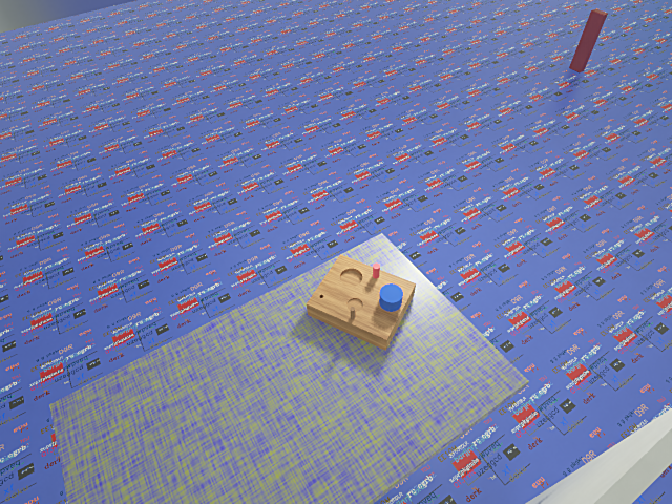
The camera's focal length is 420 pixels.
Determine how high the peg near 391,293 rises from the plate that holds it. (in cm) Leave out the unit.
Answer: 4
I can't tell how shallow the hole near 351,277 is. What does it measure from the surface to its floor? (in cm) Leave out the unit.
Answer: 1
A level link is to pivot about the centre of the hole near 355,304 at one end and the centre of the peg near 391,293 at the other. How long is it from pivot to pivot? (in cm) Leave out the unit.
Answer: 8
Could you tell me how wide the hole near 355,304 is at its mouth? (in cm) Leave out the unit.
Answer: 4
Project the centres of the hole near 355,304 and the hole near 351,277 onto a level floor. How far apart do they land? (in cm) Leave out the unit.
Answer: 8
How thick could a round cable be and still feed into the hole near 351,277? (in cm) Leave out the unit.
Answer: 5
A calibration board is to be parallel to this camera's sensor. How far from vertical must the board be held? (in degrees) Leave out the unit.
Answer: 50
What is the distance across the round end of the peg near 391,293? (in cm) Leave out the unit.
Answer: 5
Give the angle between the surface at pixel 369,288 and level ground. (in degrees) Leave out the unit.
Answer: 0
